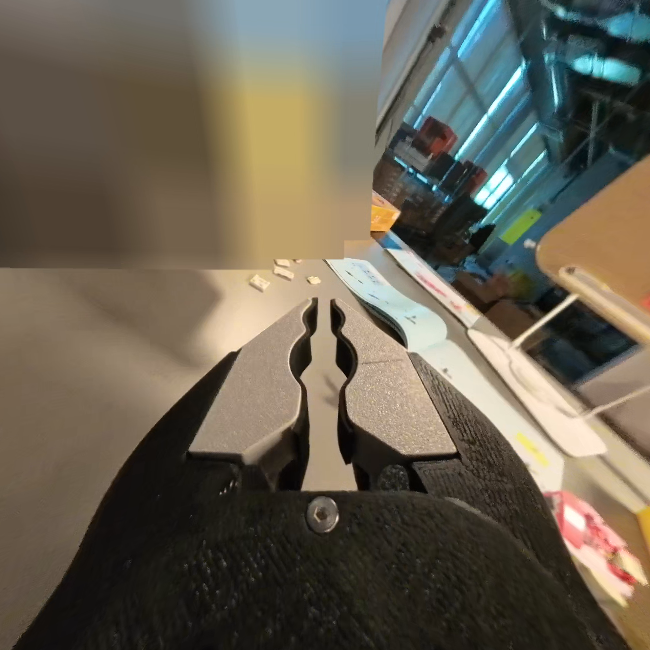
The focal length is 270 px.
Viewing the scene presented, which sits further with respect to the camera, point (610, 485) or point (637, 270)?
point (637, 270)

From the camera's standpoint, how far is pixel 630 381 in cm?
286.7

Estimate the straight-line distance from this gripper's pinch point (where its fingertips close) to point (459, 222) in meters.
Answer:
4.150

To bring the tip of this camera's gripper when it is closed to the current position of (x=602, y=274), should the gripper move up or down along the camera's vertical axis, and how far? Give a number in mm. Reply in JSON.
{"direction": "up", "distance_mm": 58}

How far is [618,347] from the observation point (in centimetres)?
307.7

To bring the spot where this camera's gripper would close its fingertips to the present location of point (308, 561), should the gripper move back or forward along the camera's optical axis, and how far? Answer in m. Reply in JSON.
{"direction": "back", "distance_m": 0.109}

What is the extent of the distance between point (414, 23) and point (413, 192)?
5.694 feet

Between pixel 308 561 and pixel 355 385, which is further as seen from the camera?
pixel 355 385

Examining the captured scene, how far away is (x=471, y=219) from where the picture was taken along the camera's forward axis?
11.833ft

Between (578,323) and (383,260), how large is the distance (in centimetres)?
426.6

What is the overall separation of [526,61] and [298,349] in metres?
6.313

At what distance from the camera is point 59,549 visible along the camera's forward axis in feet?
0.321

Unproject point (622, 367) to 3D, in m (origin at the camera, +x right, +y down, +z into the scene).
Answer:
(3.158, 0.447, 2.892)

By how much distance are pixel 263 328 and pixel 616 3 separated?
4.463 metres

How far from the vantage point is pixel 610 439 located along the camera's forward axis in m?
0.455

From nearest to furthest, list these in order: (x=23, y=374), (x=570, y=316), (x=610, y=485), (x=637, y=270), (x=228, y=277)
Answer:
(x=23, y=374)
(x=228, y=277)
(x=610, y=485)
(x=637, y=270)
(x=570, y=316)

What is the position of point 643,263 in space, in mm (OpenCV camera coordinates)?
(425, -81, 364)

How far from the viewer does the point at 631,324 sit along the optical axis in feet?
1.157

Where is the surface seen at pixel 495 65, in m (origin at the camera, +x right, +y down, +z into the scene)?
(2.427, -3.695, 3.883)

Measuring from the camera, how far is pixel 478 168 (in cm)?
453.6

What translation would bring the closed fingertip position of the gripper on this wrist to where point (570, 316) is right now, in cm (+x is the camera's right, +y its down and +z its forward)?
(320.4, -9.9, 340.4)

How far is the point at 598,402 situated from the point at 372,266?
4.049 metres

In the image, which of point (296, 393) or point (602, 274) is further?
point (602, 274)

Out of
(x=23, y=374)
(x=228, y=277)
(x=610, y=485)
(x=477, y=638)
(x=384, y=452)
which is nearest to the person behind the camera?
(x=477, y=638)

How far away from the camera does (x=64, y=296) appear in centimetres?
16.4

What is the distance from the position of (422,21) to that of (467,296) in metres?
2.691

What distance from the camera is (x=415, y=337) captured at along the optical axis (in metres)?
0.329
